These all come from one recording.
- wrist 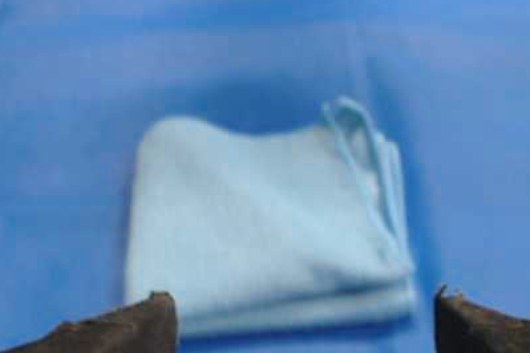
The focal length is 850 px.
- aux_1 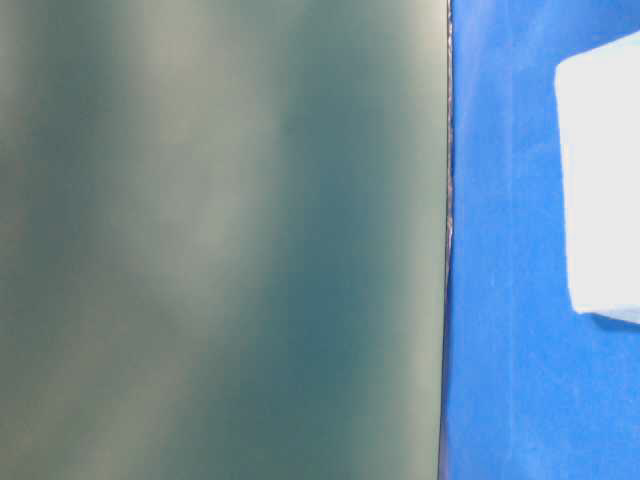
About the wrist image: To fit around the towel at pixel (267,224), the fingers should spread 15.0 centimetres.
